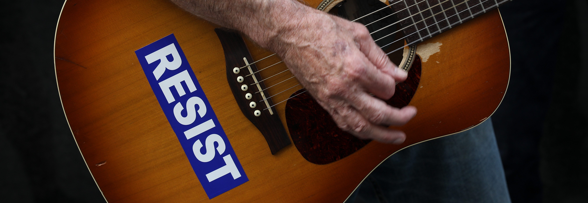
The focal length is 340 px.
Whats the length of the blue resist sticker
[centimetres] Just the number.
18.8
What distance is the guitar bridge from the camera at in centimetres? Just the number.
38.4
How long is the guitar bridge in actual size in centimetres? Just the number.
15.3
